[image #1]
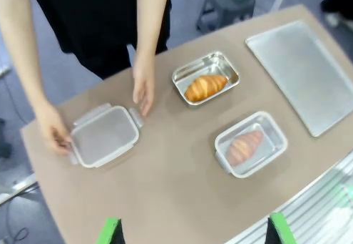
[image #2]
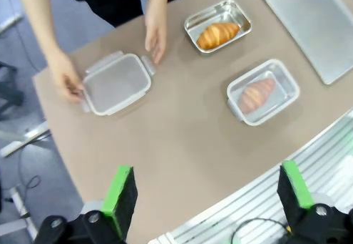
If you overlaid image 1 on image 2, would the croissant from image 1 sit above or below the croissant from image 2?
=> below
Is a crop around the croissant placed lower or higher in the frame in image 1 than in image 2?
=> lower
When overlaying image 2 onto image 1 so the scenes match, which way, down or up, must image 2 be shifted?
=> down
